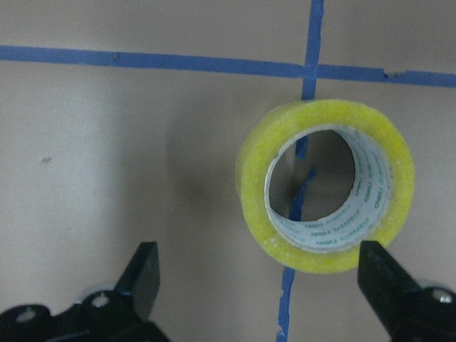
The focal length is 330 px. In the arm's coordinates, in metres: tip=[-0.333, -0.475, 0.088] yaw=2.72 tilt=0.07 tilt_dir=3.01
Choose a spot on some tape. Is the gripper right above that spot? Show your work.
Tape: at (323, 245)
Going straight down, the gripper lands at: (249, 221)
Offset right in the picture ≈ 0.052 m
Offset up in the picture ≈ -0.025 m
Picture right, in the arm's axes = (cos(yaw), sin(yaw)) = (cos(2.72), sin(2.72)) = (-0.912, 0.409)
Picture up, in the arm's axes = (-sin(yaw), cos(yaw)) = (-0.409, -0.912)
Move = offset right · picture right + offset up · picture up = 0.052 · (-0.912, 0.409) + (-0.025) · (-0.409, -0.912) = (-0.037, 0.044) m
New position = tip + move = (-0.333, -0.475) + (-0.037, 0.044) = (-0.370, -0.431) m
Length of the move = √((-0.037)² + 0.044²) = 0.057 m
Lined up (within 0.02 m)? 0.057 ≥ 0.02, so no
